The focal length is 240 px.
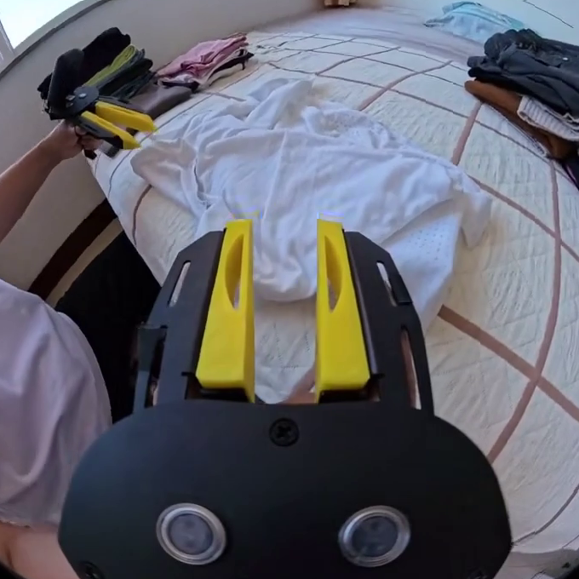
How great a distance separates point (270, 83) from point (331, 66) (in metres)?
0.191

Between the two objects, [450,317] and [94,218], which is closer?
[450,317]

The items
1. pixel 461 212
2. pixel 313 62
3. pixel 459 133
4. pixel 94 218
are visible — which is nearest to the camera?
pixel 461 212

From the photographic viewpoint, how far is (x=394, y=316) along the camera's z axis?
0.076m

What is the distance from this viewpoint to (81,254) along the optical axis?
113.1 centimetres

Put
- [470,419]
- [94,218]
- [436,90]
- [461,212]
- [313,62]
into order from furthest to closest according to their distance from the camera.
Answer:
[94,218], [313,62], [436,90], [461,212], [470,419]

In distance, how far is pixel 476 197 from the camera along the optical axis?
0.188 metres

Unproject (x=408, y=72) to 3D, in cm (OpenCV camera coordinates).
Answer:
(28.8, -50.1, 36.7)

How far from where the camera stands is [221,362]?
67 mm

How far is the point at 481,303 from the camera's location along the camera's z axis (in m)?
0.180

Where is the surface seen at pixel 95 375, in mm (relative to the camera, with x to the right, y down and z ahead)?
(-302, 146, 293)

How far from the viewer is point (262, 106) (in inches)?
12.74

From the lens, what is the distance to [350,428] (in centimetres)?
5.0

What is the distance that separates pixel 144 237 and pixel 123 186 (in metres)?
0.152

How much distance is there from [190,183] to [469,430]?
42.2 cm

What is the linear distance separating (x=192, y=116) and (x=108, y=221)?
1197 mm

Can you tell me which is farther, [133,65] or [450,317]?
[133,65]

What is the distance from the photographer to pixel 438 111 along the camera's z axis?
294 millimetres

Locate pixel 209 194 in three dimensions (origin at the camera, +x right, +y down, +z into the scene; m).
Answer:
(-0.104, -0.120, 0.280)

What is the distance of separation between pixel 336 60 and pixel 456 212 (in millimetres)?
570

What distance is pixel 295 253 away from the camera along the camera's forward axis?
0.753 feet

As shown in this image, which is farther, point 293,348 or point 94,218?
point 94,218
